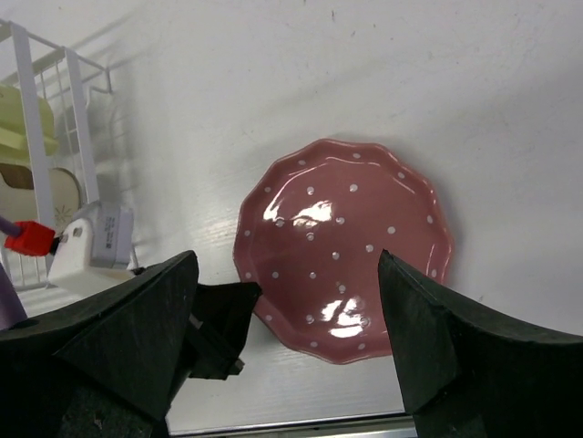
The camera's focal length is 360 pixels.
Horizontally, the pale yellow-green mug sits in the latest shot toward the left.
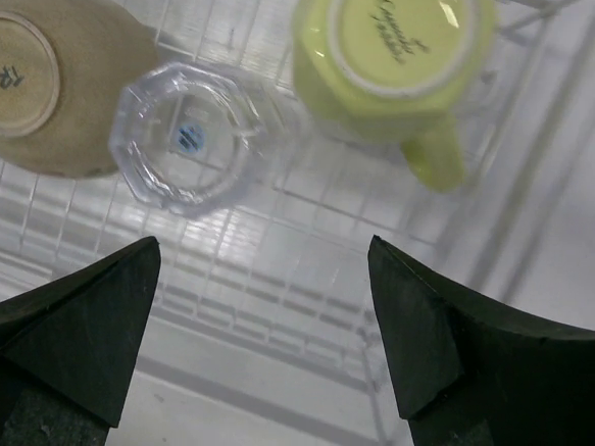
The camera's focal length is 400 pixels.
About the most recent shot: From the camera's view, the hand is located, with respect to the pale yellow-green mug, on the left.
